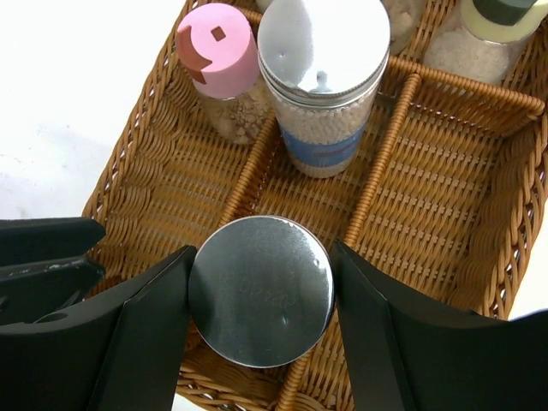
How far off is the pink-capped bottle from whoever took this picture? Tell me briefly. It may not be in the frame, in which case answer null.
198mm.
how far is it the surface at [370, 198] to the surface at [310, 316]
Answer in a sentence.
My estimate is 128mm.
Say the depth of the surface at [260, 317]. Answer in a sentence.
I'd say 122mm.
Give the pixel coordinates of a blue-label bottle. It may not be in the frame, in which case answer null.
[324, 86]
